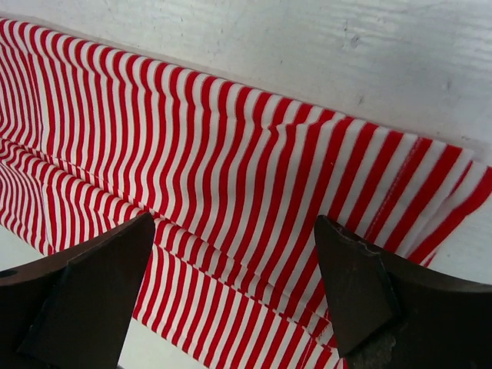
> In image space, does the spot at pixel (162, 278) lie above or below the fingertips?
In the photo, the spot at pixel (162, 278) is below the fingertips.
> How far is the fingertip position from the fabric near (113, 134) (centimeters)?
It's 9.9 centimeters.
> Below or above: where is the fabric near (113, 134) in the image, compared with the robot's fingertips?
The fabric near (113, 134) appears above the robot's fingertips in the image.
